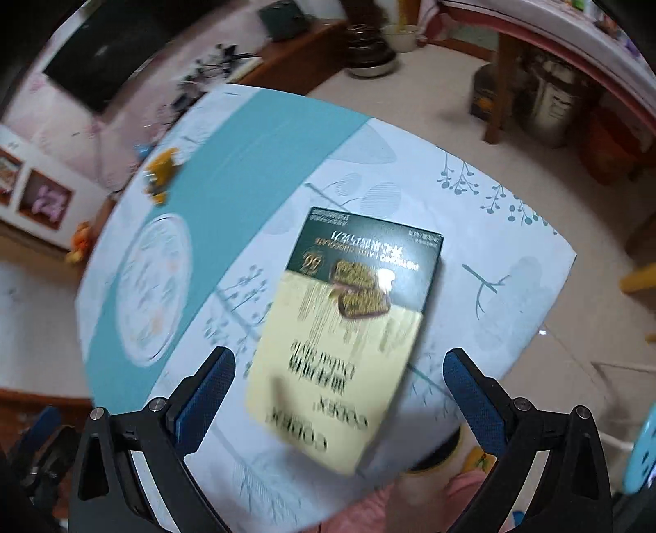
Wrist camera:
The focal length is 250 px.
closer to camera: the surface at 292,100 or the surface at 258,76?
The surface at 292,100 is nearer.
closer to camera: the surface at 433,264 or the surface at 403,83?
The surface at 433,264 is nearer.
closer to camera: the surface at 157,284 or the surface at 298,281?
The surface at 298,281 is nearer.
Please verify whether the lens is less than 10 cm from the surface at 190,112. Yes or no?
No.
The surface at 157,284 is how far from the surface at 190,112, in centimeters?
Roughly 35.4 cm in a straight line.
